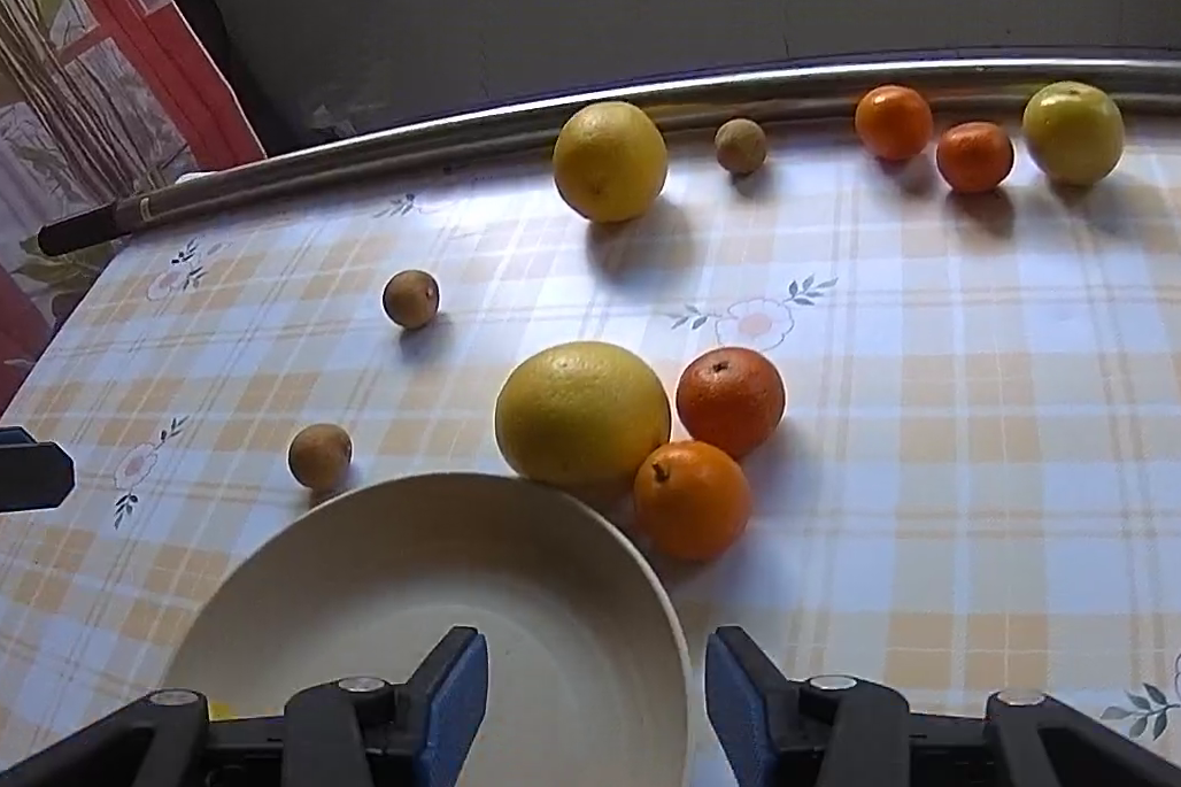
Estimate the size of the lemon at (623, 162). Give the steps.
Physical span ≈ 5.2 cm
Edge pixels: (553, 162), (666, 162)
Span in pixels = 666 - 553 = 113 px
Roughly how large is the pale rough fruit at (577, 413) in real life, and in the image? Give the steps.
Physical span ≈ 5.8 cm
Edge pixels: (499, 392), (668, 438)
Span in pixels = √((668 - 499)² + (438 - 392)²) = 175 px
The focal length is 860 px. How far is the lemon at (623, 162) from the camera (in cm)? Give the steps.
Depth = focal length × physical span / span in pixels = 860 × 5.2 / 113 = 39.6 cm
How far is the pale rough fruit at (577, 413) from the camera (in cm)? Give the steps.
Depth = focal length × physical span / span in pixels = 860 × 5.8 / 175 = 28.5 cm
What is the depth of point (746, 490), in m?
0.27
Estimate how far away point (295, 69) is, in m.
1.63
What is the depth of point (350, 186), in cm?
52.9
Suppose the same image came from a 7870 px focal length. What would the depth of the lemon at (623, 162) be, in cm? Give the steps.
Depth = focal length × physical span / span in pixels = 7870 × 5.2 / 113 = 362.2 cm
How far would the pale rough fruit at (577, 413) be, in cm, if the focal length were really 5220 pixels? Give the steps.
Depth = focal length × physical span / span in pixels = 5220 × 5.8 / 175 = 173.0 cm
